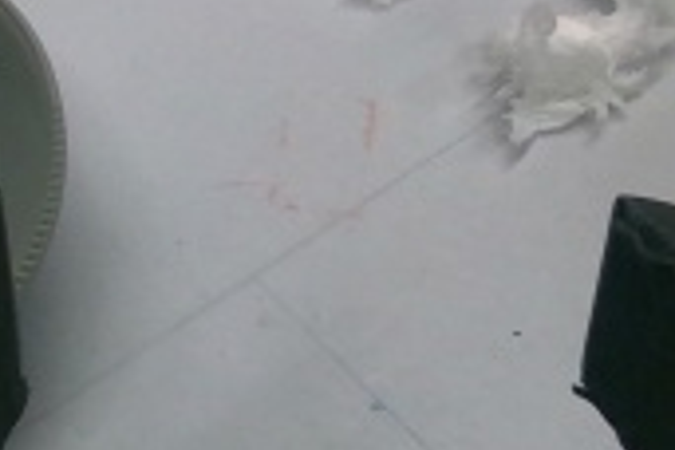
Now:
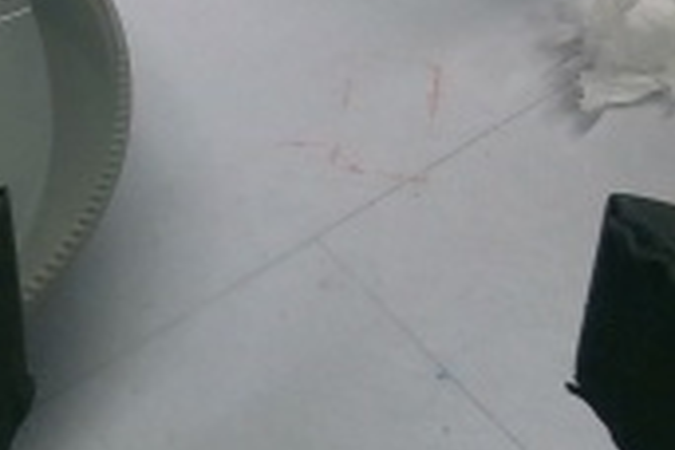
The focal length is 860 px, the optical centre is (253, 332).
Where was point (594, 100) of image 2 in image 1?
[522, 129]
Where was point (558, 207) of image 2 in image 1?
[488, 236]
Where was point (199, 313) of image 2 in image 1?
[141, 355]
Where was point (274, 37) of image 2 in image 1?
[212, 79]
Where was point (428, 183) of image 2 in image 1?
[362, 218]
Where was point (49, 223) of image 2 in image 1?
out of view
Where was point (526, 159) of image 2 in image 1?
[457, 190]
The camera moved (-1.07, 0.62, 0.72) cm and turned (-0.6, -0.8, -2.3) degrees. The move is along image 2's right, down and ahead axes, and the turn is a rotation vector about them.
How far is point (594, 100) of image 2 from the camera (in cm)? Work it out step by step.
Match in image 1: (522, 129)
Lens distortion: small
With the camera's turn undone = (522, 129) rotated by (0.6, 0.8, 2.3) degrees = (544, 130)
Shift in x = 544 - 594 = -50 px
Pixels from centre = 544 - 253 = 291 px
Depth = (focal length * move right - pixels from centre * move ahead) / shift = (860 * (-1.07) - 291 * 0.72) / (-50) = (-920.2 - 209.52) / (-50) = -1129.72 / (-50) = 22.6 cm
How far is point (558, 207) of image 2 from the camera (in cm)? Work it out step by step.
Match in image 1: (488, 236)
Lens distortion: small
With the camera's turn undone = (488, 236) rotated by (0.6, 0.8, 2.3) degrees = (505, 236)
Shift in x = 505 - 558 = -53 px
Pixels from centre = 505 - 253 = 252 px
Depth = (focal length * move right - pixels from centre * move ahead) / shift = (860 * (-1.07) - 252 * 0.72) / (-53) = (-920.2 - 181.44) / (-53) = -1101.64 / (-53) = 20.8 cm
